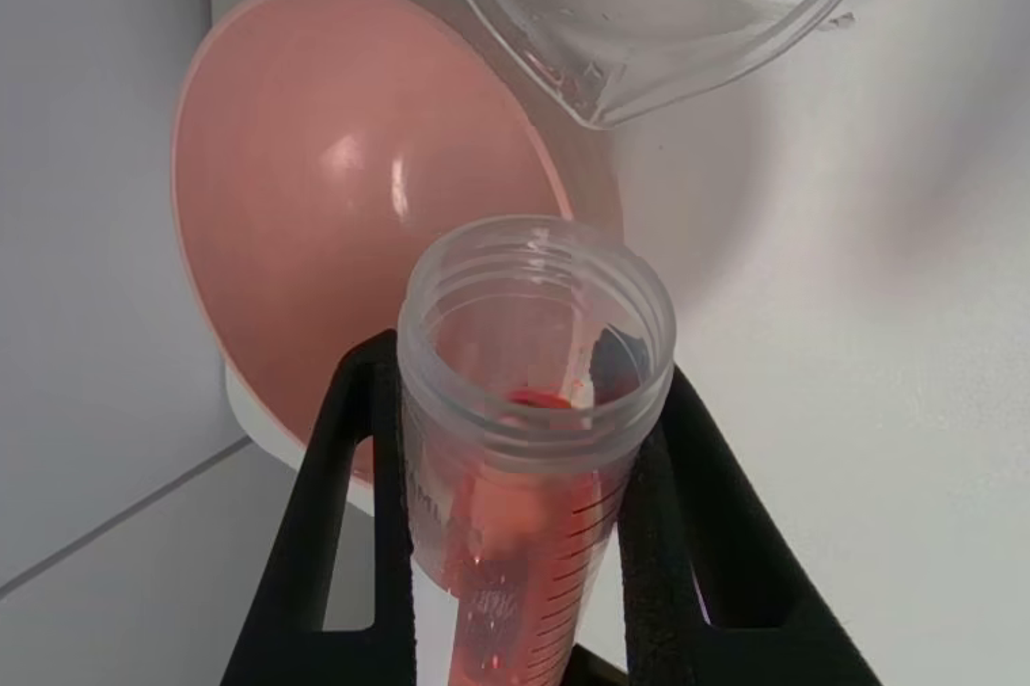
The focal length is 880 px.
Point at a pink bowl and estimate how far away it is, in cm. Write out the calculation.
Location: (360, 144)
Edge pixels: (196, 290), (472, 52)
Apparent size = sqrt((472 - 196)**2 + (290 - 52)**2) = 364 px
Physical size ~ 11.8 cm
Depth = focal length * physical size / apparent size = 880 * 11.8 / 364 = 28.5 cm
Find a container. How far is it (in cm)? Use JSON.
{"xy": [528, 483], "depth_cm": 10.3}
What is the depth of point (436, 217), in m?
0.300
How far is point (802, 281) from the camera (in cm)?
25.2
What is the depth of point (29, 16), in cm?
28.1
